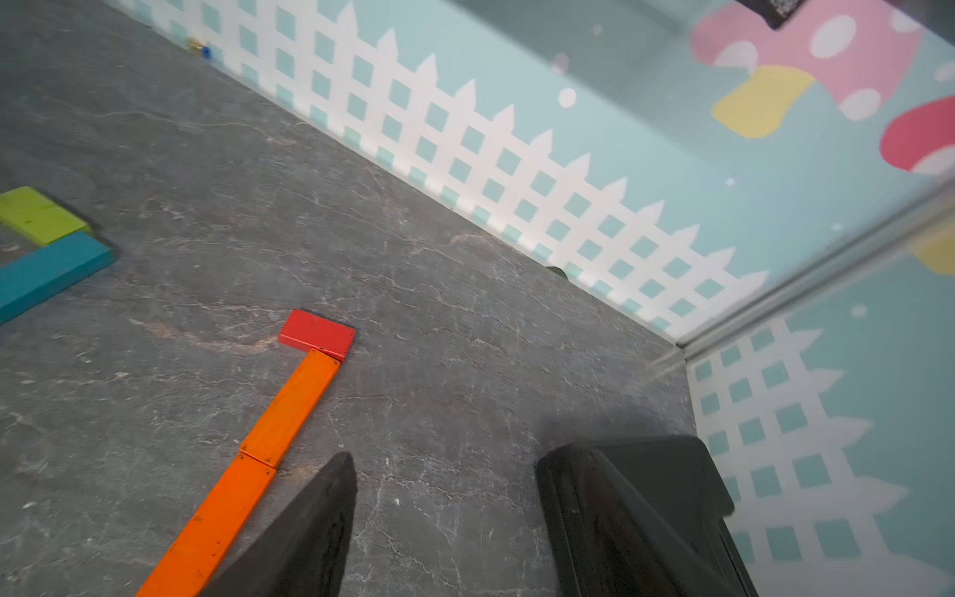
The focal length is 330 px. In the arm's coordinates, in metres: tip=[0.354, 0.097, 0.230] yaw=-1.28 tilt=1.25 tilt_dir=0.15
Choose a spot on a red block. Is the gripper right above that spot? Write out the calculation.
Red block: pixel (317, 334)
Going straight down, the gripper lands at: (355, 567)
Error right in the picture ≈ -0.077 m
Error up in the picture ≈ 0.160 m
Picture right, in the arm's axes = (cos(yaw), sin(yaw)) = (cos(-1.28), sin(-1.28)) = (0.287, -0.958)
Picture up, in the arm's axes = (-sin(yaw), cos(yaw)) = (0.958, 0.287)
Move = error right × picture right + error up × picture up = -0.077 × (0.287, -0.958) + 0.160 × (0.958, 0.287) = (0.131, 0.120) m
New position = tip + move = (0.354, 0.097) + (0.131, 0.120) = (0.485, 0.217) m
Distance to move = √(0.131² + 0.120²) = 0.178 m
Lined up (within 0.02 m)? 0.178 ≥ 0.02, so no
